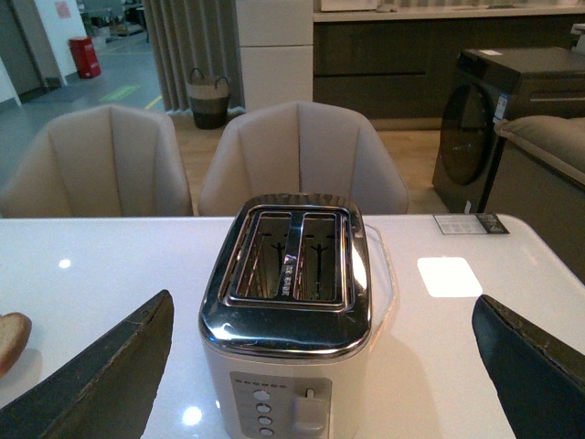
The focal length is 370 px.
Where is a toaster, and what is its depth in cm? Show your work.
Pixel: (285, 311)
Endpoints: (199, 316), (371, 316)
Size in the image = 371 - 199 = 172 px
Physical size: about 14.4 cm
Distance = focal length * physical size / size in the image = 370 * 14.4 / 172 = 31.0 cm
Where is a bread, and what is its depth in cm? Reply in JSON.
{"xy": [15, 324], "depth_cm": 44.3}
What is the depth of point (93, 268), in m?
0.654
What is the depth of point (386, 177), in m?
0.854
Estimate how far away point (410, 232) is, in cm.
73.2
